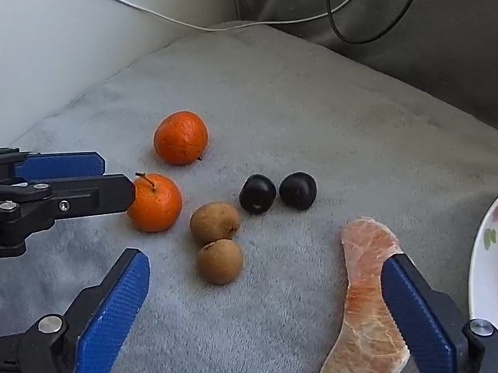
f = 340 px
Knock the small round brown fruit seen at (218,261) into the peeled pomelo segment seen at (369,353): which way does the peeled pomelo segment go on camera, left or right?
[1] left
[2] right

[2]

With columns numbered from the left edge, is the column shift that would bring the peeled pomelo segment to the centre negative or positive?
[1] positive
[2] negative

[2]

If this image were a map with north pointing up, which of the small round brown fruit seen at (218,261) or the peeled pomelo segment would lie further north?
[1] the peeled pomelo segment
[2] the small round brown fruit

[2]

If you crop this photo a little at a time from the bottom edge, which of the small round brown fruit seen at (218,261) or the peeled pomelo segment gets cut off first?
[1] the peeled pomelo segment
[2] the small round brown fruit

[1]

